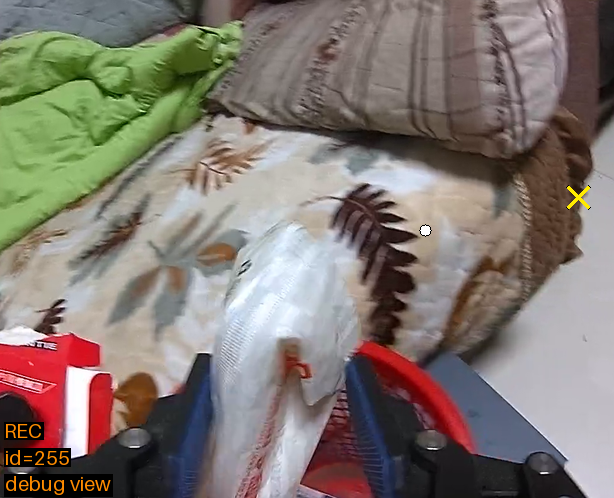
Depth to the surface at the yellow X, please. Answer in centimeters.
about 40.1 cm
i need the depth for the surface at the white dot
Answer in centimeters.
about 31.6 cm
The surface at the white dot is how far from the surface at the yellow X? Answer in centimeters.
about 26.6 cm
